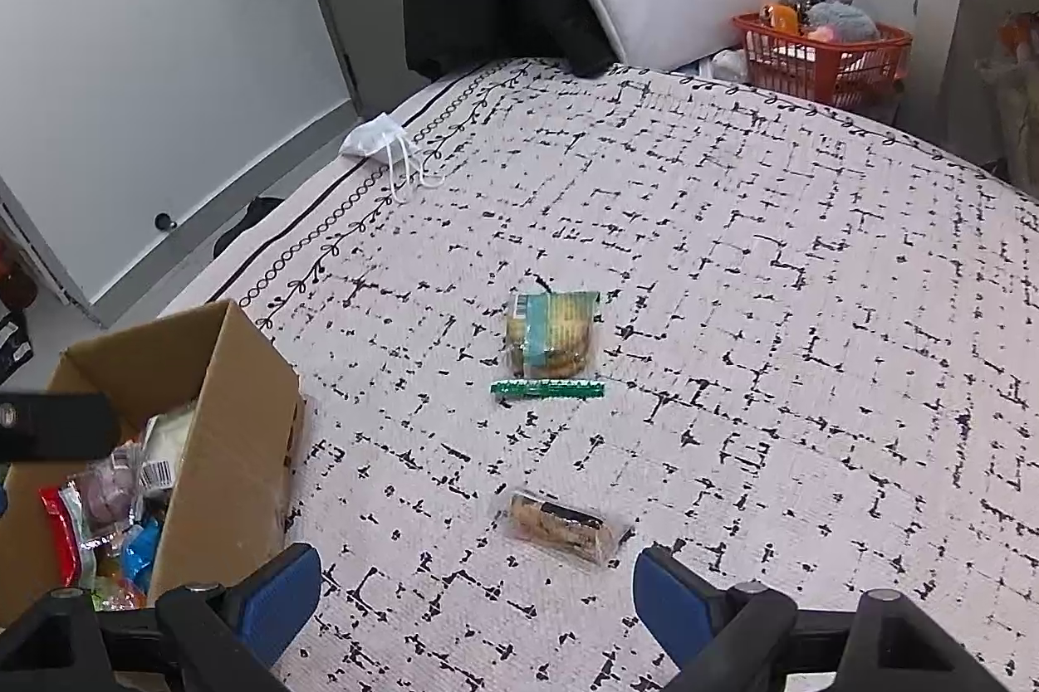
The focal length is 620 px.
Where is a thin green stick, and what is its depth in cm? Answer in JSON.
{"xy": [547, 388], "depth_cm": 35.3}
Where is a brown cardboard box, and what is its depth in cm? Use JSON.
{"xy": [226, 441], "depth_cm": 29.2}
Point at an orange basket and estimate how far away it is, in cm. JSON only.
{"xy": [820, 55], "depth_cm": 44.0}
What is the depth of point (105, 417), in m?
0.15
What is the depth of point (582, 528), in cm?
27.6
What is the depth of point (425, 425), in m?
0.36
